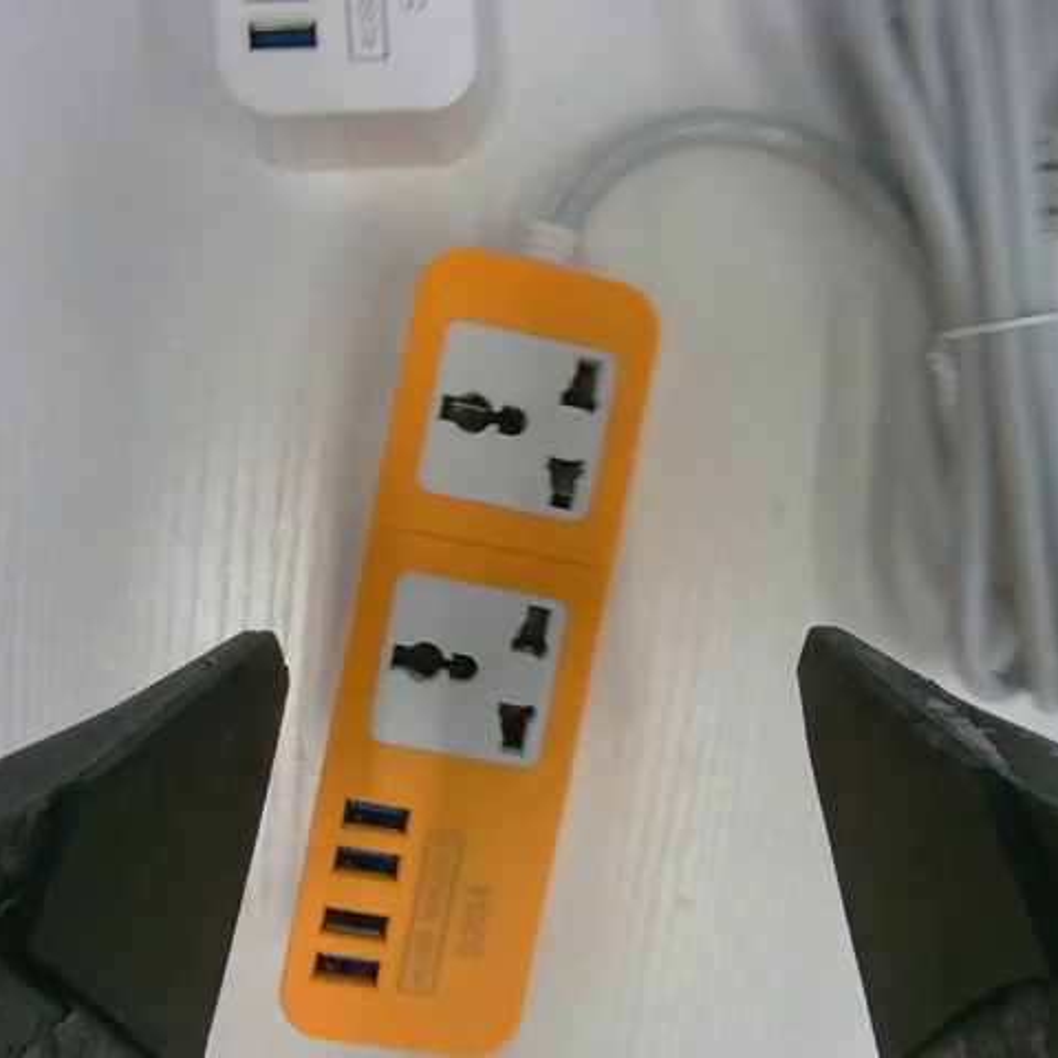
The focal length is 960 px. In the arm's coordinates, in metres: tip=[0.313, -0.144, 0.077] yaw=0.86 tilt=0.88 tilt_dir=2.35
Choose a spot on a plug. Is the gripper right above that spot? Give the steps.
Plug: pixel (347, 71)
Where the gripper would land: (523, 626)
Error right in the image ≈ -0.033 m
Error up in the image ≈ 0.106 m
Image right, in the arm's axes = (cos(yaw), sin(yaw)) = (cos(0.86), sin(0.86)) = (0.652, 0.758)
Image up, in the arm's axes = (-sin(yaw), cos(yaw)) = (-0.758, 0.652)
Move = error right × image right + error up × image up = -0.033 × (0.652, 0.758) + 0.106 × (-0.758, 0.652) = (-0.102, 0.044) m
New position = tip + move = (0.313, -0.144) + (-0.102, 0.044) = (0.211, -0.100) m
Length of the move = √((-0.102)² + 0.044²) = 0.111 m
Lined up (within 0.02 m)? 0.111 ≥ 0.02, so no
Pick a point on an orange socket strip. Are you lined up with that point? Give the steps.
Orange socket strip: pixel (521, 395)
Where the gripper would land: (523, 626)
Error right in the image ≈ 0.000 m
Error up in the image ≈ 0.045 m
Image right, in the arm's axes = (cos(yaw), sin(yaw)) = (cos(0.86), sin(0.86)) = (0.652, 0.758)
Image up, in the arm's axes = (-sin(yaw), cos(yaw)) = (-0.758, 0.652)
Move = error right × image right + error up × image up = 0.000 × (0.652, 0.758) + 0.045 × (-0.758, 0.652) = (-0.034, 0.029) m
New position = tip + move = (0.313, -0.144) + (-0.034, 0.029) = (0.279, -0.115) m
Length of the move = √((-0.034)² + 0.029²) = 0.045 m
Lined up (within 0.02 m)? 0.045 ≥ 0.02, so no
